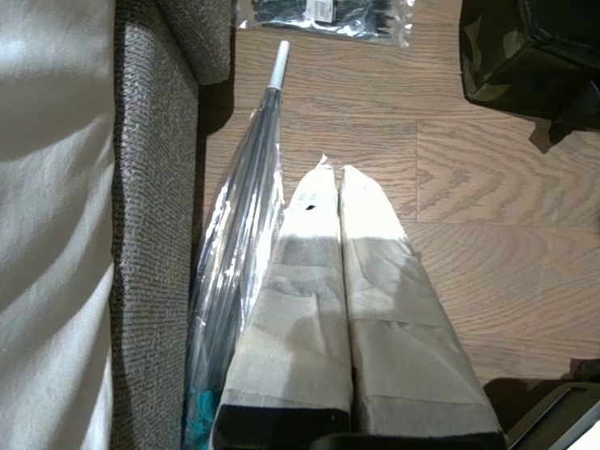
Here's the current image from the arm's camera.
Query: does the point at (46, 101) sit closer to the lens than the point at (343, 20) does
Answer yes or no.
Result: Yes
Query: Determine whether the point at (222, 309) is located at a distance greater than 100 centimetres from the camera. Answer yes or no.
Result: No
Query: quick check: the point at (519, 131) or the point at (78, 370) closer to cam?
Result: The point at (78, 370)
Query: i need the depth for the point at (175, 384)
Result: 45.9 centimetres
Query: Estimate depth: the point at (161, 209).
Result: 40.0 centimetres
